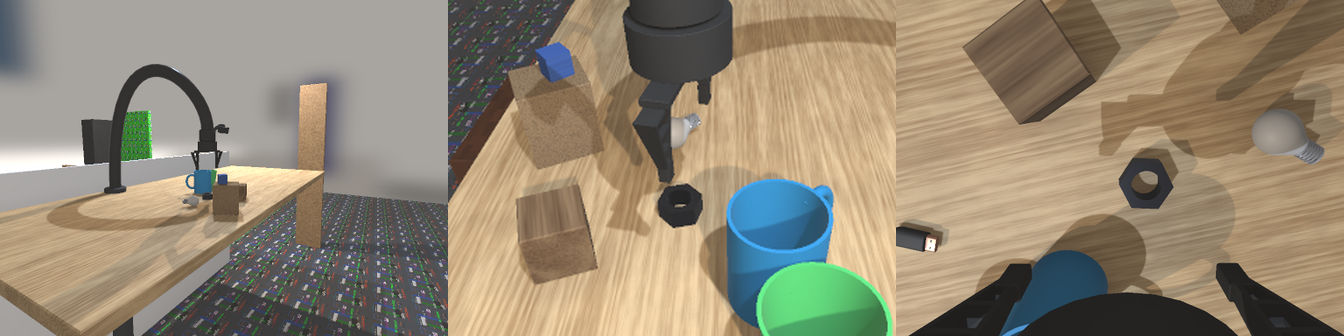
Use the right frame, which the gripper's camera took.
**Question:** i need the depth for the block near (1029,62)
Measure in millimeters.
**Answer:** 181

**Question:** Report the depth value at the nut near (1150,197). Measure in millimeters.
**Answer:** 245

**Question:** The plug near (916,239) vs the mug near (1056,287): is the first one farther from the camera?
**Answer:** Yep.

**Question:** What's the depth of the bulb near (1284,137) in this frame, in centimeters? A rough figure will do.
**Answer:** 21

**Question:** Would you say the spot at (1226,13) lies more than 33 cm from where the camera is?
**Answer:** Nope.

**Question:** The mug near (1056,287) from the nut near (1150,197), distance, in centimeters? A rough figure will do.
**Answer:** 10

